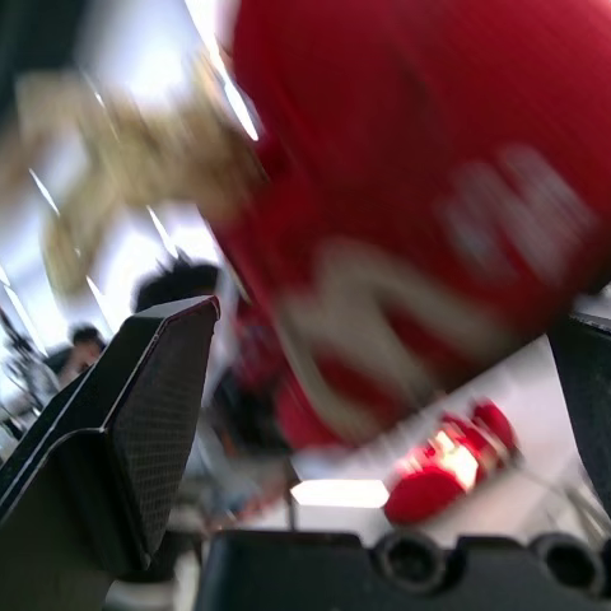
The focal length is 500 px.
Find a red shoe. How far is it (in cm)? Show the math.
Location: (466, 451)
Edge pixels: (385, 508), (504, 417)
Size in pixels = sqrt((504 - 385)^2 + (508 - 417)^2) = 150 px
Actual size ≈ 16.1 cm
Depth = focal length * actual size / size in pixels = 500 * 16.1 / 150 = 53.7 cm
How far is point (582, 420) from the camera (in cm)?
9.1
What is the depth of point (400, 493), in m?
0.52
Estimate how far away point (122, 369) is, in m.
0.07
